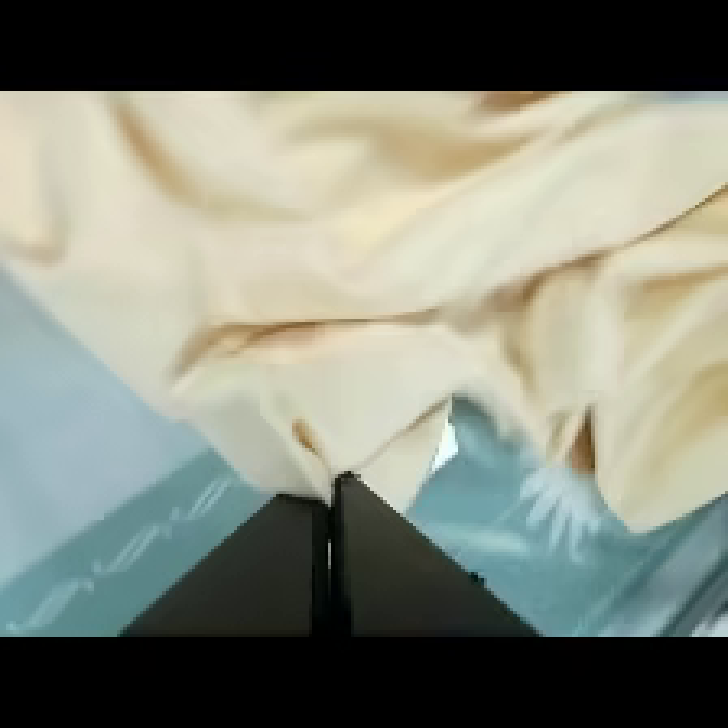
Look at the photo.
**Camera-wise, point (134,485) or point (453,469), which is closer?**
Point (134,485)

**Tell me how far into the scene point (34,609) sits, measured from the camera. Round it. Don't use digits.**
Twenty-nine centimetres

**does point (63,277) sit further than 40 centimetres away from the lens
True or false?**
False

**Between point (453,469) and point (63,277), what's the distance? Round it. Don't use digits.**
Twenty-two centimetres

